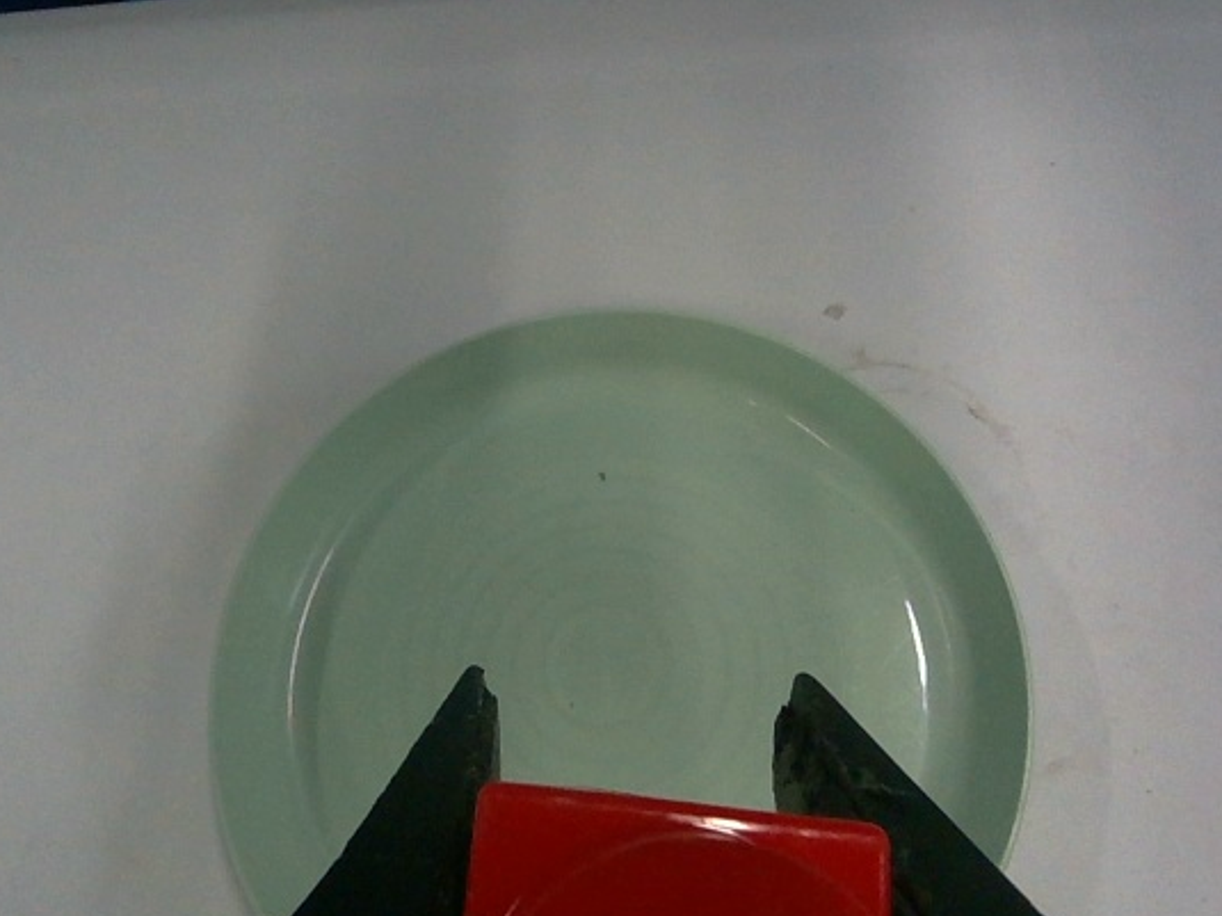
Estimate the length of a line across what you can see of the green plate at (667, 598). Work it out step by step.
Real size ≈ 19.8 cm
Endpoints: (217, 641), (1001, 567)
Size in the image = √((1001 - 217)² + (641 - 567)²) = 787 px
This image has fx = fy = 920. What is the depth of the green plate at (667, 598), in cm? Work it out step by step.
Depth = focal length · real size / size in the image = 920 · 19.8 / 787 = 23.1 cm
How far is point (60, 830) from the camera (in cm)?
22.5
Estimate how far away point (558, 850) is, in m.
0.067
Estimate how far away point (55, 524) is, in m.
0.266
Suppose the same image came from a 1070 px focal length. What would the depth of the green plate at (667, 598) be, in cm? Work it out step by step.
Depth = focal length · real size / size in the image = 1070 · 19.8 / 787 = 26.9 cm
